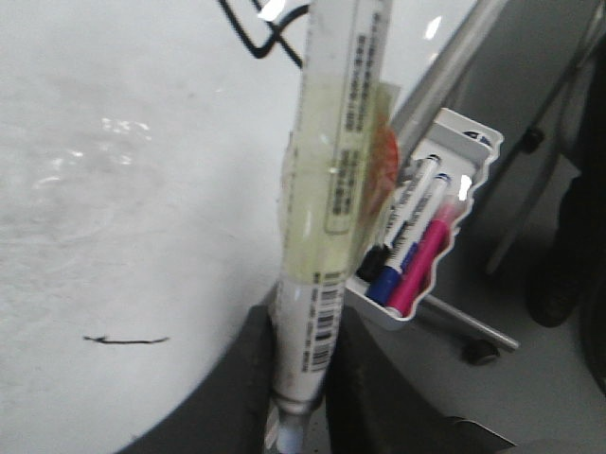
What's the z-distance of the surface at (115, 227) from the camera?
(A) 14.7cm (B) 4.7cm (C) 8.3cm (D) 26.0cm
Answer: (A)
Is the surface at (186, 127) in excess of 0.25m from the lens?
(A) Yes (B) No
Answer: (B)
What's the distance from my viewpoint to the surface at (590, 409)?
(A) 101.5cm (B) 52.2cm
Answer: (A)
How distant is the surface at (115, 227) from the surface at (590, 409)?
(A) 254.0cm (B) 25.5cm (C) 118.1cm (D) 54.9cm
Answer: (C)
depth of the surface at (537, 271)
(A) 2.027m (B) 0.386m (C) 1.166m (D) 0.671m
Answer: (C)
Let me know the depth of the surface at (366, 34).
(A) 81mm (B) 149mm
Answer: (A)
